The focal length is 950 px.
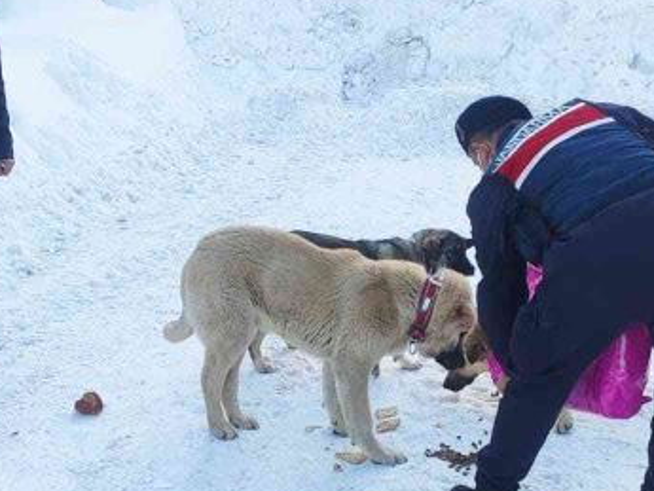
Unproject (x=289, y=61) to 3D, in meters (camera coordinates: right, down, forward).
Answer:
(-0.65, -3.01, 15.65)

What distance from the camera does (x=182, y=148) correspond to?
35.9 feet

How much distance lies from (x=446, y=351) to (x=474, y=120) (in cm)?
120

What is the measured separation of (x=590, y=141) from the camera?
367cm

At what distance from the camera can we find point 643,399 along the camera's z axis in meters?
4.28

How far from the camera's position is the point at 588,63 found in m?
14.3

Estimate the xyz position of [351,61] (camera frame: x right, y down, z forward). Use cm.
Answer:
(36, -291, 1528)

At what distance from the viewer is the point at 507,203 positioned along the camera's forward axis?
144 inches

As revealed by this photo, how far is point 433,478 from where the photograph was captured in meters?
4.63

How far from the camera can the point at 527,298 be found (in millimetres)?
3963

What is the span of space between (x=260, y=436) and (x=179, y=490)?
2.22 feet

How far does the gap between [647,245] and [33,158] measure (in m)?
6.89

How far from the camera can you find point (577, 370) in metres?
3.75

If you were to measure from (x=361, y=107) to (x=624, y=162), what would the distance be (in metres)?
10.4

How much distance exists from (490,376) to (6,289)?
3523 millimetres

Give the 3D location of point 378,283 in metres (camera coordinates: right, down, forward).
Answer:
(0.24, 0.19, 4.74)

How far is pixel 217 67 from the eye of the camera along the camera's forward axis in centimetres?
1521

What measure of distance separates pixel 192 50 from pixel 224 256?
11.5m
